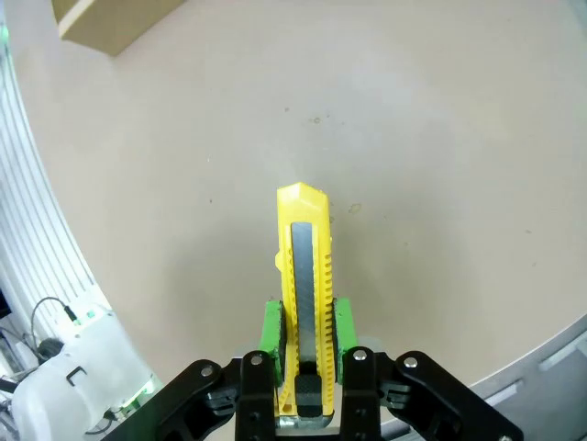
[INFO] the yellow utility knife near 301,249 depth (from camera) (cm): 13.3
[INFO] distance from camera to the spot at pixel 414,255 (cm): 26.7
[INFO] depth at the spot at pixel 58,361 (cm): 35.3
[INFO] estimated 3D distance, the yellow utility knife near 301,249 to the spot at pixel 560,157 (cm): 26.9
[INFO] line length the spot at pixel 139,231 to the spot at pixel 414,255 (cm): 25.8
[INFO] the spot at pixel 492,135 depth (from camera) (cm): 23.7
[INFO] straight-line distance the spot at pixel 492,135 to the spot at pixel 58,361 (cm): 57.3
[INFO] the spot at pixel 139,231 range from camera (cm): 30.6
